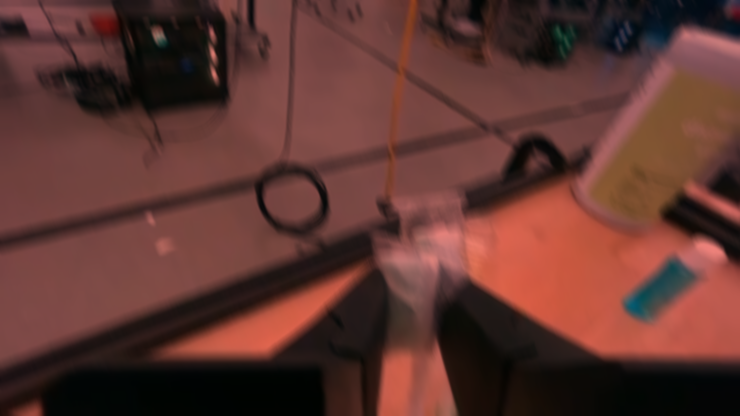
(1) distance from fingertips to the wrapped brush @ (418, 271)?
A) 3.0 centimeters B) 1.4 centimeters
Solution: B
